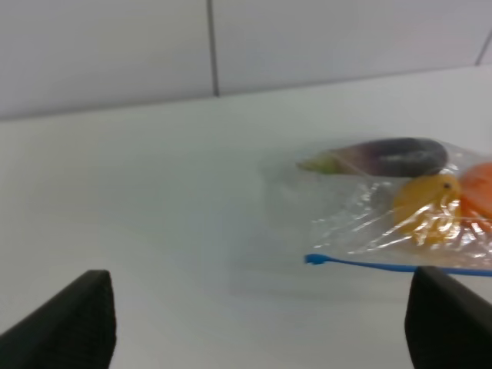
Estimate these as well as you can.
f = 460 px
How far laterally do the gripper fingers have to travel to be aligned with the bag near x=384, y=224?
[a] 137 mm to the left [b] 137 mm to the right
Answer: b
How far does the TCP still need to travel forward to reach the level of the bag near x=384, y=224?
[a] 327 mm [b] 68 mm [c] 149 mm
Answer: a
